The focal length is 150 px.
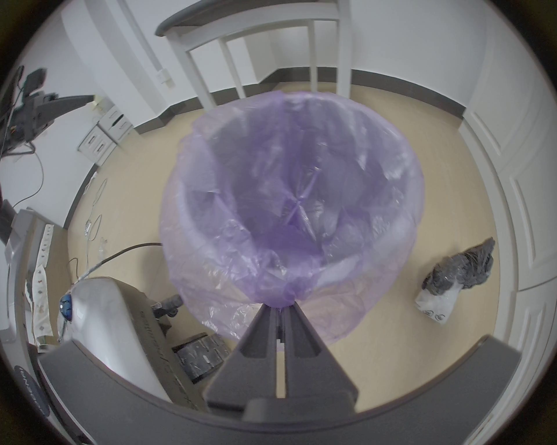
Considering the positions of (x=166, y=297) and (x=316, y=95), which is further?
(x=166, y=297)

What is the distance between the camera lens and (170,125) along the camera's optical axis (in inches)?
32.30

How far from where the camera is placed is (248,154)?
0.573 feet

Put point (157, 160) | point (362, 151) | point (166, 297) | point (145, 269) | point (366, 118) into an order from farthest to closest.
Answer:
1. point (157, 160)
2. point (145, 269)
3. point (166, 297)
4. point (362, 151)
5. point (366, 118)

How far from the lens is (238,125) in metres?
0.15

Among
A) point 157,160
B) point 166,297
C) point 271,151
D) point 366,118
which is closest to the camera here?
point 366,118

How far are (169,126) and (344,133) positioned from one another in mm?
1217

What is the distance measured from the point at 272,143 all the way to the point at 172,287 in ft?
1.43

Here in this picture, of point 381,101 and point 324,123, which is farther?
point 381,101

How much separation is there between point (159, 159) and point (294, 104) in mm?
832

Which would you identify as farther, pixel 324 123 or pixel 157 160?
pixel 157 160

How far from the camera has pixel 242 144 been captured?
164 millimetres

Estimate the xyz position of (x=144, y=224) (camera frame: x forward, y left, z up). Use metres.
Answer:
(0.465, 0.518, -0.005)

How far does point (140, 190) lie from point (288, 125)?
2.596 feet

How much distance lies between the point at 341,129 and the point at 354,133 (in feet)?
0.05

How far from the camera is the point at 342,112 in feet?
0.45

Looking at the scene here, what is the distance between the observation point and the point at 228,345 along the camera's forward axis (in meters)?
0.27

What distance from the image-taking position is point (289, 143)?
0.599 feet

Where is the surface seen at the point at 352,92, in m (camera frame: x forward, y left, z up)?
(0.579, -0.387, 0.683)

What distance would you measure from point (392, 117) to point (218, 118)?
71.3 centimetres

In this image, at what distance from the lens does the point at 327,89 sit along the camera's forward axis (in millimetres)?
617

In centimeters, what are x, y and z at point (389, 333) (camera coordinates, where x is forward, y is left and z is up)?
(21.8, -22.6, -22.4)

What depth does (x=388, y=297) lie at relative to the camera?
24.9cm
